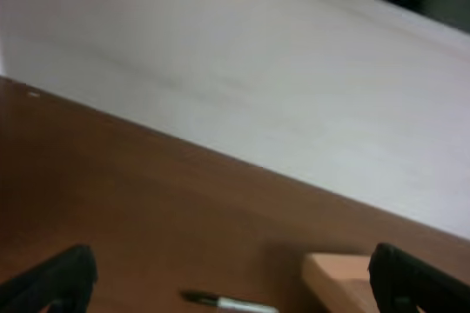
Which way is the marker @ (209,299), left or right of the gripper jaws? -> Left.
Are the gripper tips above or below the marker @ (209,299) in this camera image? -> Above.
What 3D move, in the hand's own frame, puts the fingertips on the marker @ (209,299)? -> 3.6 centimeters left; 27.1 centimeters down; 18.8 centimeters forward.
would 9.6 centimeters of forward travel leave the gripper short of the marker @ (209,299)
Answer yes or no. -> Yes.
